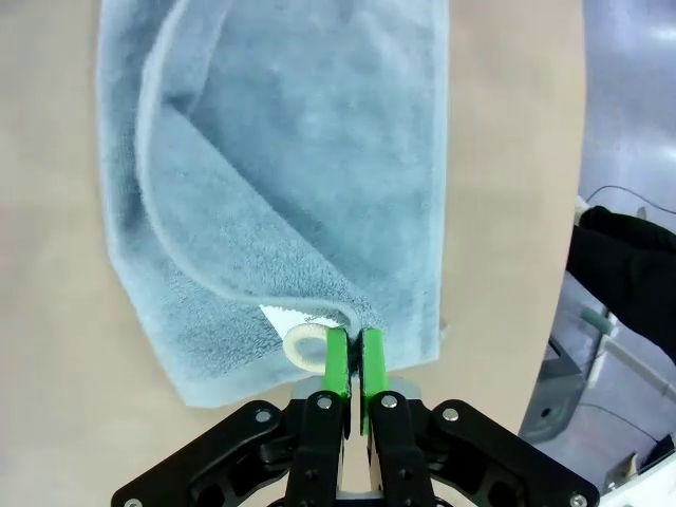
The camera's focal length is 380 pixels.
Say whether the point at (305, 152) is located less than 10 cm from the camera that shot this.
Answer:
No
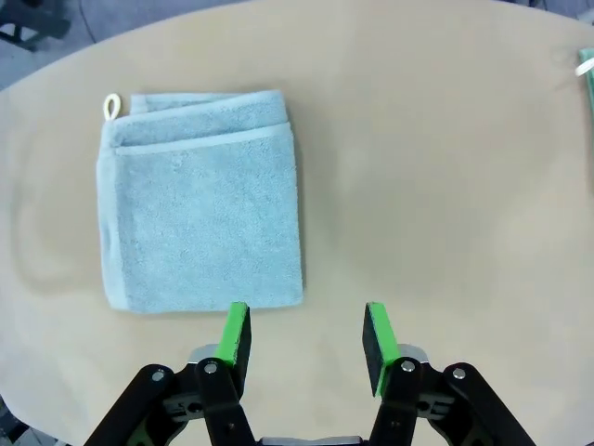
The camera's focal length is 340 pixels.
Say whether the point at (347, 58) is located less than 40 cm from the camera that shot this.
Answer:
Yes
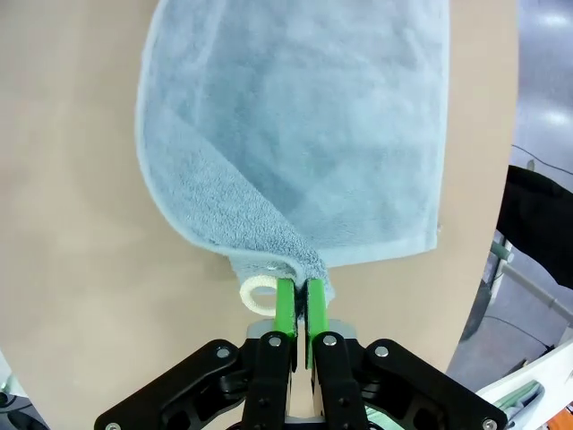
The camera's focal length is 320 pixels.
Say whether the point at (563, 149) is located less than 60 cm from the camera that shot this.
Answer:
No
